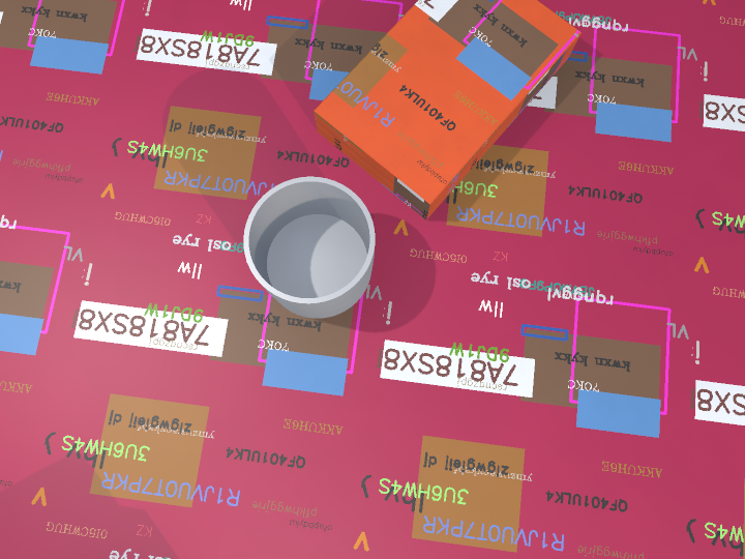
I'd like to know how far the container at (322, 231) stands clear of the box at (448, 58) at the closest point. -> around 34 mm
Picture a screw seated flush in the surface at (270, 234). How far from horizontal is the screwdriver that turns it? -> around 3°
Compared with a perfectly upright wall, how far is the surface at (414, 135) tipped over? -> around 90°
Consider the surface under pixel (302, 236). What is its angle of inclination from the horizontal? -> around 0°
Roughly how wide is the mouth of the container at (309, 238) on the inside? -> around 70 mm
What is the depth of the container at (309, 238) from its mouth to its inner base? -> around 57 mm
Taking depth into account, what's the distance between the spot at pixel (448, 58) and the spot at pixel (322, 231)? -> around 142 mm
